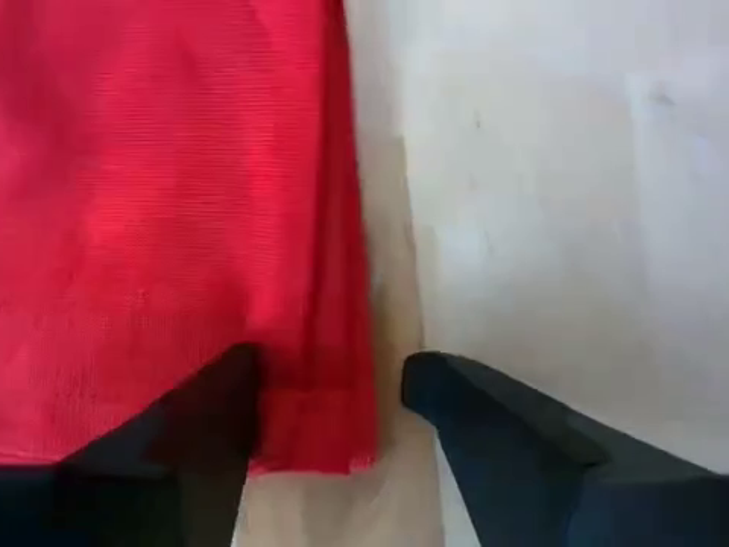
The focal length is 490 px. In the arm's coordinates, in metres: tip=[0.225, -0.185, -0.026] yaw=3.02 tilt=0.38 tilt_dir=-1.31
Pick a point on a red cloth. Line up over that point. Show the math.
Red cloth: pixel (87, 222)
Spot straight below the gripper: (344, 364)
Gap right in the image ≈ -0.057 m
Gap up in the image ≈ 0.032 m
Image right, in the arm's axes = (cos(yaw), sin(yaw)) = (cos(3.02), sin(3.02)) = (-0.993, 0.121)
Image up, in the arm's axes = (-sin(yaw), cos(yaw)) = (-0.121, -0.993)
Move = gap right × image right + gap up × image up = -0.057 × (-0.993, 0.121) + 0.032 × (-0.121, -0.993) = (0.053, -0.039) m
Target = tip + move = (0.225, -0.185) + (0.053, -0.039) = (0.278, -0.224) m
Distance to move = √(0.053² + (-0.039)²) = 0.066 m
Lined up before moving (within 0.02 m)? 0.066 ≥ 0.02, so no
